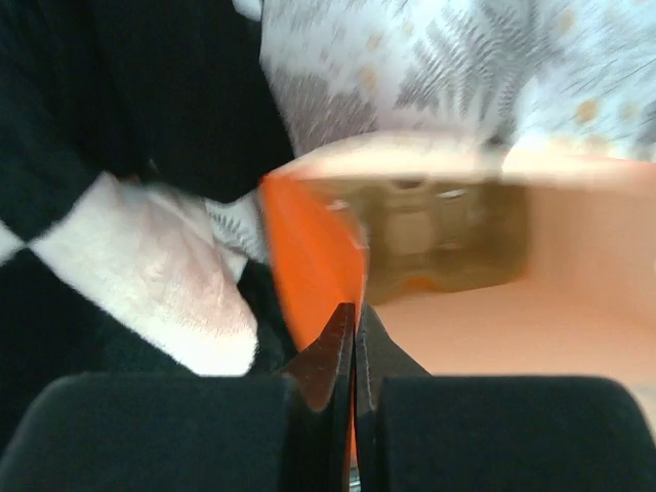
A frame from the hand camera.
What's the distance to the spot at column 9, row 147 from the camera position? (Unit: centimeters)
Roughly 22.7 centimeters

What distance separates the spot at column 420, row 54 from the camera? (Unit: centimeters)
Roughly 36.0 centimeters

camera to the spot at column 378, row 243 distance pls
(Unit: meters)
Roughly 0.353 meters

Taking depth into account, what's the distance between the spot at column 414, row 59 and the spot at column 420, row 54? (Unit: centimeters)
Roughly 0.7 centimeters

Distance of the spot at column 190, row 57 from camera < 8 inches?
No

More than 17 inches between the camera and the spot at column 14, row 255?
No

